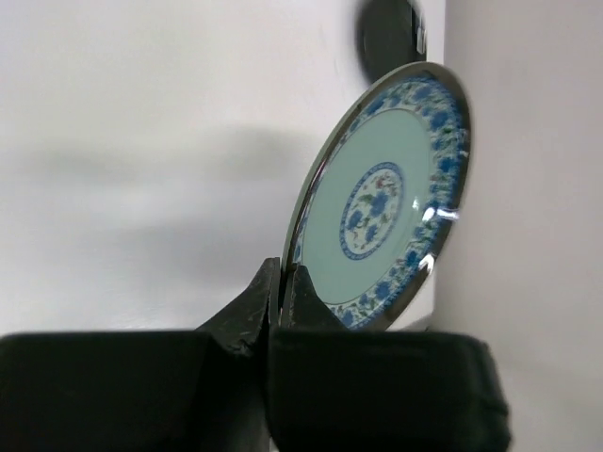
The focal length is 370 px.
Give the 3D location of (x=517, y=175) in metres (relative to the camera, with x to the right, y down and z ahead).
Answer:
(0.338, -0.084, 0.574)

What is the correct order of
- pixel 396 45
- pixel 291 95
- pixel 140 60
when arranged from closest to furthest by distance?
1. pixel 140 60
2. pixel 291 95
3. pixel 396 45

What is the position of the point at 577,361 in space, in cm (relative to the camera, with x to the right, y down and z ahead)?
(40.8, 19.5, 54.2)

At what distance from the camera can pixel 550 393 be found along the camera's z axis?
22.59 inches

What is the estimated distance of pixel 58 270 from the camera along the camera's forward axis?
9.93 inches

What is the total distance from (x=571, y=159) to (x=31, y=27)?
62.5 centimetres

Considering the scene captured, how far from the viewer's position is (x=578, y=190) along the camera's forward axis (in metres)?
0.518

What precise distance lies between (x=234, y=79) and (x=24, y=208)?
19.3 centimetres

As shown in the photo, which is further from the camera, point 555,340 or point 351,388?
point 555,340

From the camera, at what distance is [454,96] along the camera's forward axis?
6.98 inches

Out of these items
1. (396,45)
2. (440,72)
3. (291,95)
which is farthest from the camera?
(396,45)

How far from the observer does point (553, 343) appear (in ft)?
1.845

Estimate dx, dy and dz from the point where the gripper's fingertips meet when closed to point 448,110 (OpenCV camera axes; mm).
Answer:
(79, -76, 34)

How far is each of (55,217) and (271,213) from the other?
186 millimetres

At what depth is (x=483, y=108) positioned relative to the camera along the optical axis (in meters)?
0.601

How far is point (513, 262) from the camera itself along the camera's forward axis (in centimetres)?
59.3

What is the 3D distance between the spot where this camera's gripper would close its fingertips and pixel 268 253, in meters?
0.229

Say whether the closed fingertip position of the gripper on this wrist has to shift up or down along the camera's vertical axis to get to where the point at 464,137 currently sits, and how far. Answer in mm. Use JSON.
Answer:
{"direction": "up", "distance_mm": 66}

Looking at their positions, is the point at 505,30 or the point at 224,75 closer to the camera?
the point at 224,75

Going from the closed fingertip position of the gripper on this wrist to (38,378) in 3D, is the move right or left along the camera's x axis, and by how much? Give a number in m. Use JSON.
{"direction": "left", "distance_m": 0.017}

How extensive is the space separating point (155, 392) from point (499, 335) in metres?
0.707

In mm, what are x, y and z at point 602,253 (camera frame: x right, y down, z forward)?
(416, 34, 505)

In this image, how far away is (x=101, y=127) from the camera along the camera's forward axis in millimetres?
261

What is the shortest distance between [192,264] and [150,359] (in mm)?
299

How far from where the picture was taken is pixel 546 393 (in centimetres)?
57.7

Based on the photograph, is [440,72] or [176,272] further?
[176,272]

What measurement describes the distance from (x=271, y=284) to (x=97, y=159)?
211mm
